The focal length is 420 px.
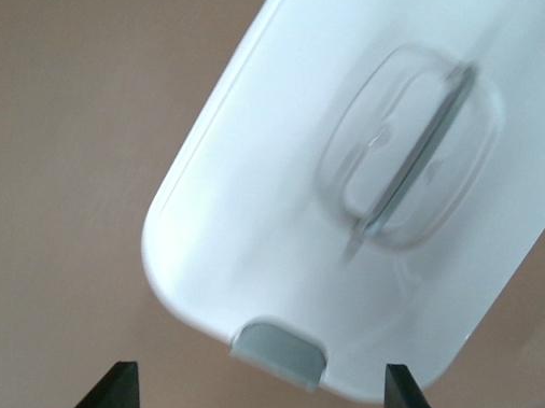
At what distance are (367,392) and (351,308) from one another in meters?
0.07

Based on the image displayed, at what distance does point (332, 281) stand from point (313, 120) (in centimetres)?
10.2

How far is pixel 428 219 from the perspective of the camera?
0.27 metres

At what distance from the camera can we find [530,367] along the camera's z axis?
0.32m

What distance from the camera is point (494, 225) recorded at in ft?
0.90

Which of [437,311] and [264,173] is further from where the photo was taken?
[437,311]

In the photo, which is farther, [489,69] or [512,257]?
[512,257]

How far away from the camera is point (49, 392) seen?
0.29 metres

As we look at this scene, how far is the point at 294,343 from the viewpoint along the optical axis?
27.2 centimetres

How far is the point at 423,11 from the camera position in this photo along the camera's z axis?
240mm

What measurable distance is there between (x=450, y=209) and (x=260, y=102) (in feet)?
0.46

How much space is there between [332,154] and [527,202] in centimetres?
14.1

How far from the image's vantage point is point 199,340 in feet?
0.94

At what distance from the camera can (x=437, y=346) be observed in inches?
11.36

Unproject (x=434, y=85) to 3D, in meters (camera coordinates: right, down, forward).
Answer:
(0.098, -0.072, 0.250)

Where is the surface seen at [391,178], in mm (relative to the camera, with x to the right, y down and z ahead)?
(74, -16, 258)

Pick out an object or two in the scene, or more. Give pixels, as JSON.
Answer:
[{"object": "clear handle", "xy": [421, 152]}]
